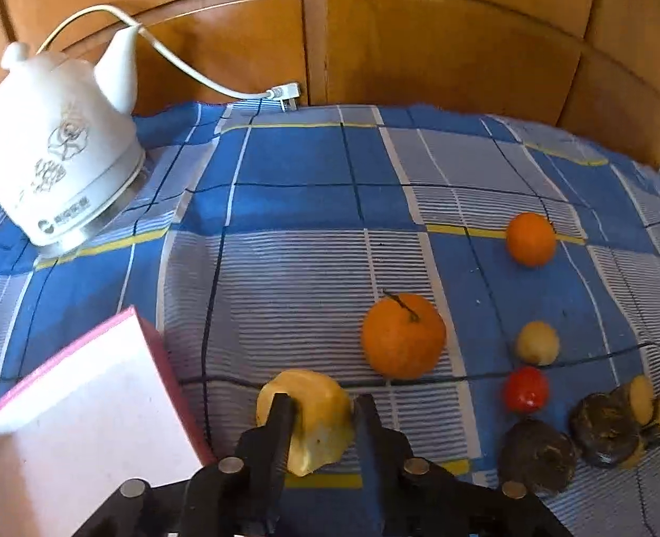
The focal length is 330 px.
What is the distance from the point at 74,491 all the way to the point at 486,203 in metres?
0.350

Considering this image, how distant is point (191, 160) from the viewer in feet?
0.933

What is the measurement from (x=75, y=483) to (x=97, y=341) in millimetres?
84

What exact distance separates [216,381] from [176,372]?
0.026 metres

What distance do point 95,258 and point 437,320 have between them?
24.4 cm

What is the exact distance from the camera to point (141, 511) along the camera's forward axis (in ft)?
0.157

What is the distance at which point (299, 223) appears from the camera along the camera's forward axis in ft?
0.718

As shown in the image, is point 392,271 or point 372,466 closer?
point 372,466

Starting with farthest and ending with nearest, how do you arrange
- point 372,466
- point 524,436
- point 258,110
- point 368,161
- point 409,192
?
point 258,110
point 368,161
point 409,192
point 524,436
point 372,466

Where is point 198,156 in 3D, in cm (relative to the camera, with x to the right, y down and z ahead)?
(-12.6, -11.3, 28.8)

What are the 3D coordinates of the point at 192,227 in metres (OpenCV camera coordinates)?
(-0.095, -0.031, 0.212)

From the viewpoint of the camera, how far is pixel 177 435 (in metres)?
0.130

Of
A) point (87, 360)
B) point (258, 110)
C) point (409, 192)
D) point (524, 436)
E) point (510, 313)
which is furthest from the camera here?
point (258, 110)

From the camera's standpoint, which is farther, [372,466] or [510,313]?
[510,313]

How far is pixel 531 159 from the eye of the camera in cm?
30.4

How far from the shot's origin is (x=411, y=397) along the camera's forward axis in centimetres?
15.0

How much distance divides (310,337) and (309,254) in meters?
0.057

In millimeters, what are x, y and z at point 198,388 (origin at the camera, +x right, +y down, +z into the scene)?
(-63, 56, 139)

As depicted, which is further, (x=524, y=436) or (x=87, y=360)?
(x=87, y=360)

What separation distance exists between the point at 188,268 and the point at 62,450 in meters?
0.140

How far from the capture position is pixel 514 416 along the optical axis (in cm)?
14.1

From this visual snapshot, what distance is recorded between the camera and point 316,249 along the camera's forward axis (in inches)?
8.09

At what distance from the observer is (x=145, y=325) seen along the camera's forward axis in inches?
5.68
